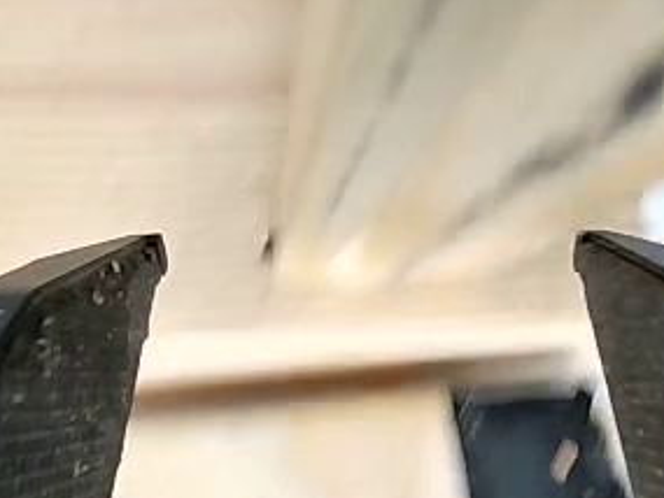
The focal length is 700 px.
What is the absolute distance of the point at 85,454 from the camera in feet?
0.262

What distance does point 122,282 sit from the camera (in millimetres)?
90

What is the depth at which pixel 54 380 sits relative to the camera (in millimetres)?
72

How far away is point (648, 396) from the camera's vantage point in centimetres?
8.0

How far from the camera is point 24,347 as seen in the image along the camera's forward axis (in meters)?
0.067
